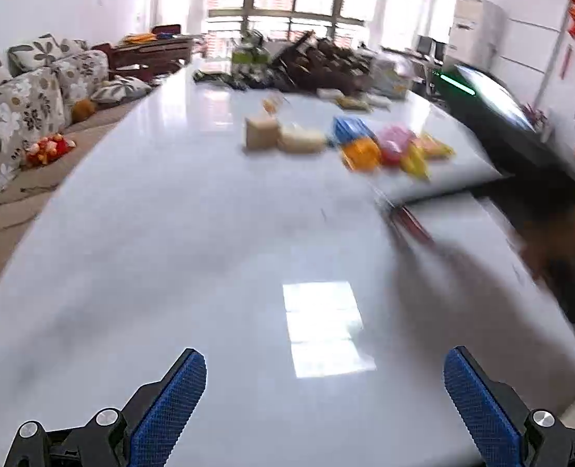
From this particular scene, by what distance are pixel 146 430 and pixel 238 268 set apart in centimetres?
15.7

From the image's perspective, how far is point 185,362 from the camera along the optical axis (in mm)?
99

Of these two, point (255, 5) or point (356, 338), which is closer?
point (356, 338)

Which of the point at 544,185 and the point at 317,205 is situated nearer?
the point at 544,185

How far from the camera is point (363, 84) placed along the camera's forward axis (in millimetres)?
762

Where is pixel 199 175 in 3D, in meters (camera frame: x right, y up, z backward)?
(-0.095, 0.062, -0.330)

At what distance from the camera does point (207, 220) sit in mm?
265

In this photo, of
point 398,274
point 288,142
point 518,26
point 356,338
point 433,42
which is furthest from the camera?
point 433,42

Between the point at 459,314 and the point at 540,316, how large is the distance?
0.09 meters

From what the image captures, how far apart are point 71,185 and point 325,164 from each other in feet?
1.00

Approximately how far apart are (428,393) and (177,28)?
169.75 inches

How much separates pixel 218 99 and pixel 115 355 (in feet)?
1.85

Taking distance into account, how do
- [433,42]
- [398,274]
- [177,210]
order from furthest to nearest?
[433,42] → [177,210] → [398,274]

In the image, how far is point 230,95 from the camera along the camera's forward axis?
63.2 centimetres

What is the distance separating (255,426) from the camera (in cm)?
13.3

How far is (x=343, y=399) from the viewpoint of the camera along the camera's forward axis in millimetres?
147

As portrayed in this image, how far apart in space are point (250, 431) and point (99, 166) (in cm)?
35.8

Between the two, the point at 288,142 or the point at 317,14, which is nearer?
the point at 288,142

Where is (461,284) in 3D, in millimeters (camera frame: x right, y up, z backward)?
(136, -38, -223)

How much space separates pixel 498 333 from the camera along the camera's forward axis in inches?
7.23

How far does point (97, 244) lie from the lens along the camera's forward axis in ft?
0.76

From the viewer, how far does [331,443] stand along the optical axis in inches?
4.99

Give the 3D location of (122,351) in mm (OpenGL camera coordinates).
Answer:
(-98, -64, -159)
